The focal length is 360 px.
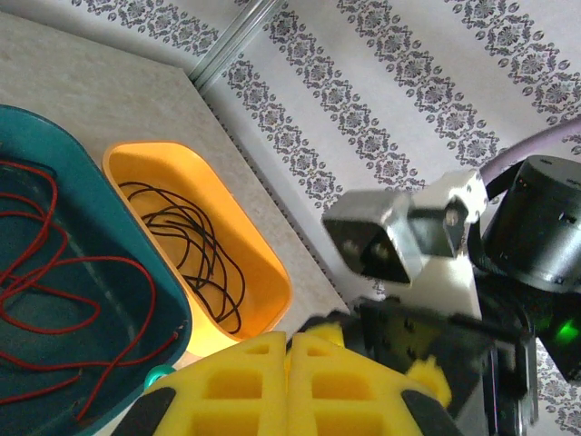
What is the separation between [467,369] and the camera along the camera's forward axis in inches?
5.28

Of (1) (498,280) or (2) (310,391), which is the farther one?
(1) (498,280)

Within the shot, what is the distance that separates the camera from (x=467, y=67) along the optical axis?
596 mm

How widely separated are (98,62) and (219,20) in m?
0.280

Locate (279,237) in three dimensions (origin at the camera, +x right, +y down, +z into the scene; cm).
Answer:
(-0.9, 2.9, 63.3)

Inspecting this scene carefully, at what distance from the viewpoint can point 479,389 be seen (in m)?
0.129

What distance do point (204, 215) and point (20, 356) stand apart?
256 mm

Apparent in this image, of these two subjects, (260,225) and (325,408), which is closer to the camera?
(325,408)

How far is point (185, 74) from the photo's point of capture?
0.777 metres

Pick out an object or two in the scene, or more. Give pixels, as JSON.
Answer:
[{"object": "black cables", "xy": [195, 245]}, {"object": "red cables", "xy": [70, 298]}]

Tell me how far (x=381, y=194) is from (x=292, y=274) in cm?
44.1

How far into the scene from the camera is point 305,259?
65.8 centimetres

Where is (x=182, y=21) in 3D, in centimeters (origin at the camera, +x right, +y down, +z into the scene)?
(-18.8, -36.5, 64.8)

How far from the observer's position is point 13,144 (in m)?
0.301

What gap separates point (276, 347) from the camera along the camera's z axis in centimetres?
8.0

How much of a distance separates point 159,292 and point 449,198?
0.249 metres

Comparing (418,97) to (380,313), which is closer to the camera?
(380,313)

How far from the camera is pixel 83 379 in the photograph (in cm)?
26.4
